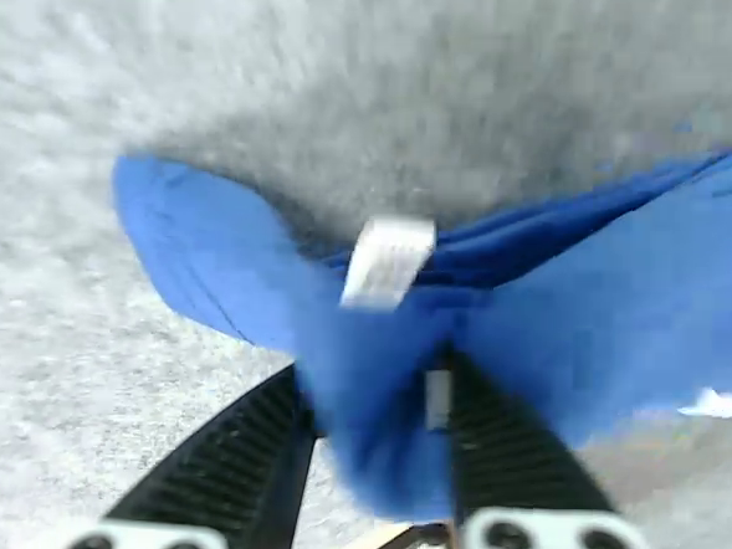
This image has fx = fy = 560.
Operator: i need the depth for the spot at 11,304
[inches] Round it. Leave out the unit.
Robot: 5
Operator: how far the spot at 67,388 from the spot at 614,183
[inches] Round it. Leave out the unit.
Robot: 6
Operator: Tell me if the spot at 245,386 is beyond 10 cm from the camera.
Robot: yes
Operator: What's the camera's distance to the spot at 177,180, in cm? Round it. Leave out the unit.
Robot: 11
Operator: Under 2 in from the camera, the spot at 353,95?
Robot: no
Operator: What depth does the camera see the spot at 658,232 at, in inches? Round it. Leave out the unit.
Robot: 5
